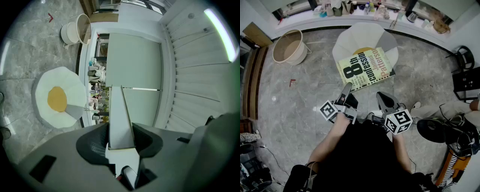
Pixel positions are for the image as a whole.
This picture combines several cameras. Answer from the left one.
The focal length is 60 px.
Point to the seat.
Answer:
(56,112)

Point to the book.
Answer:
[121,112]

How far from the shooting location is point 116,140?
0.07 metres

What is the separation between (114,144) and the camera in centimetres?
6.2

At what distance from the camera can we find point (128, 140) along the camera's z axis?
0.07m

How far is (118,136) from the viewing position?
0.07m
